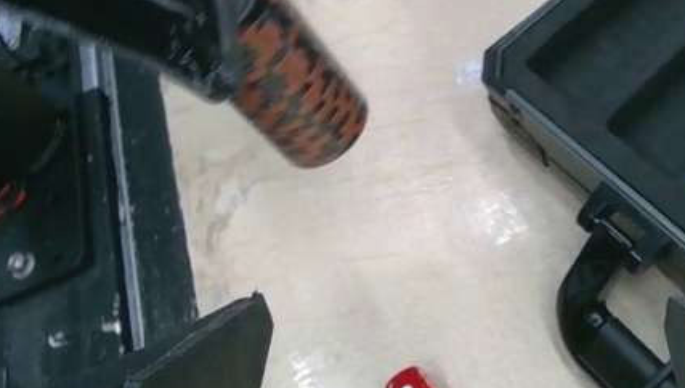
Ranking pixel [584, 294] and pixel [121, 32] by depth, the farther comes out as pixel [584, 294].
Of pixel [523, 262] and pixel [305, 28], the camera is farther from pixel [523, 262].
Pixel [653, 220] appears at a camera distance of 25.7 centimeters.
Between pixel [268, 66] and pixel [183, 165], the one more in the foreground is pixel [268, 66].
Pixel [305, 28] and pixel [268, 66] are 2.1 centimeters apart.
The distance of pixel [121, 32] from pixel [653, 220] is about 19.7 centimeters.
